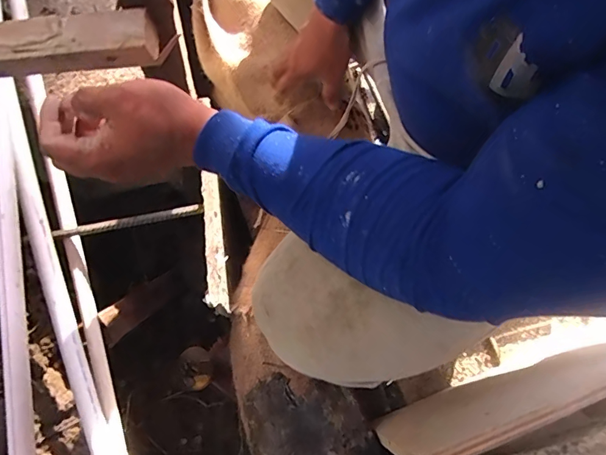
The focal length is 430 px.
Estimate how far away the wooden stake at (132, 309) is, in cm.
79.0
